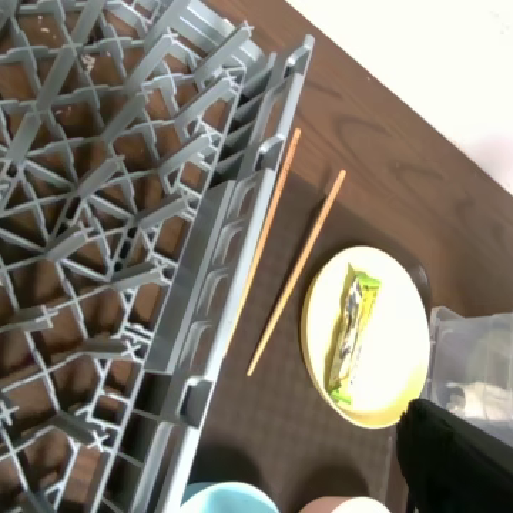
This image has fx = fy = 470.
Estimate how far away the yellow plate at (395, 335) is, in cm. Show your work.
True span: about 18.6 cm
Edge pixels: (365, 247), (365, 426)
Apparent span = 426 - 247 = 179 px
Distance from the camera = focal length * true span / apparent span = 470 * 18.6 / 179 = 48.8 cm
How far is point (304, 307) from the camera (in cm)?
45.4
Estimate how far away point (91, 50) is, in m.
0.384
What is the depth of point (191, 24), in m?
0.428
